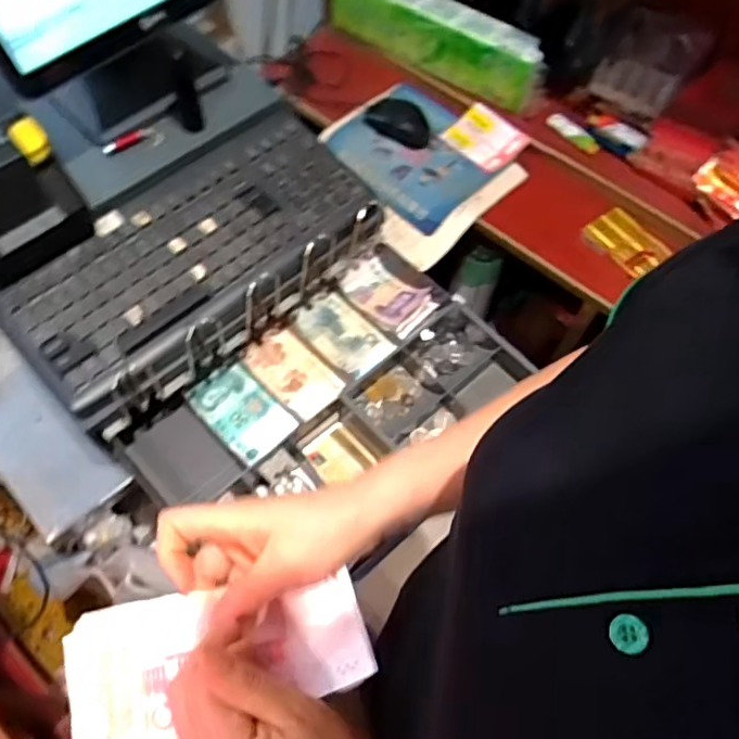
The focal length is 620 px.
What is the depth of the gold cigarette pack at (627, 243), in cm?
76.3
